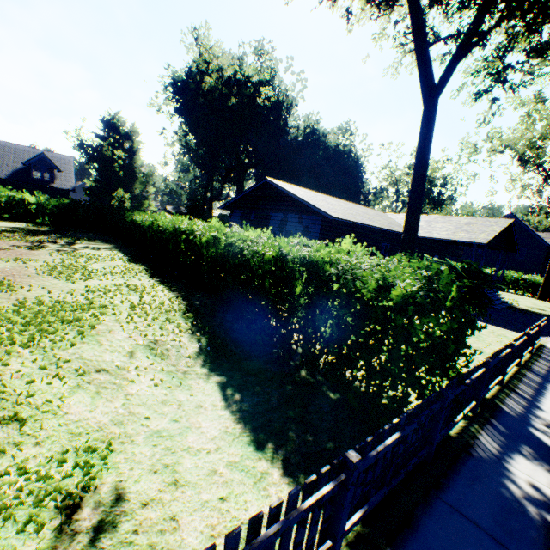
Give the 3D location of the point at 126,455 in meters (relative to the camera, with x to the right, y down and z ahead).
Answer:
(-2.07, 2.51, 3.84)

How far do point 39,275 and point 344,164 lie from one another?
53493 mm

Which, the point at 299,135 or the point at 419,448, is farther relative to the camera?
the point at 299,135

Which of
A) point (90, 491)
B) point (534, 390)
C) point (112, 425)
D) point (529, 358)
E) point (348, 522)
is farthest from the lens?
point (529, 358)

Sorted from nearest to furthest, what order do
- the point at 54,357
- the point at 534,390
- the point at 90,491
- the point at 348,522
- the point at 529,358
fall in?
the point at 348,522
the point at 90,491
the point at 54,357
the point at 534,390
the point at 529,358

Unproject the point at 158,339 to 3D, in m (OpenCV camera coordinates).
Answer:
(-2.62, 1.46, 6.20)

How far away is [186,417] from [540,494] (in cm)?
555

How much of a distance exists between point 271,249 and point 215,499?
576 cm

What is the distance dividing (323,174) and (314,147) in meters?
6.97

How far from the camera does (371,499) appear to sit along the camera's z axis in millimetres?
3387

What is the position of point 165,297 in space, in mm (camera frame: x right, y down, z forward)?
(-3377, 702, 8477)

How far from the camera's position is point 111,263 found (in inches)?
474

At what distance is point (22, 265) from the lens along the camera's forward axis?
953 cm

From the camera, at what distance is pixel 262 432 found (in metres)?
4.63

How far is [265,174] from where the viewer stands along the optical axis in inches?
2146

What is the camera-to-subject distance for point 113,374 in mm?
4988

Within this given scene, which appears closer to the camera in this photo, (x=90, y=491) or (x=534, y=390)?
(x=90, y=491)

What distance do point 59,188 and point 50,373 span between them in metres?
36.8

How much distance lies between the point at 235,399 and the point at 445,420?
3876mm

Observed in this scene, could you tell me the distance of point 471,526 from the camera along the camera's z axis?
136 inches

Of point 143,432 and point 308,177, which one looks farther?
point 308,177

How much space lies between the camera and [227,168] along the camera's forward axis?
2266 inches

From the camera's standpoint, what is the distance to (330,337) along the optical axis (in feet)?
18.3
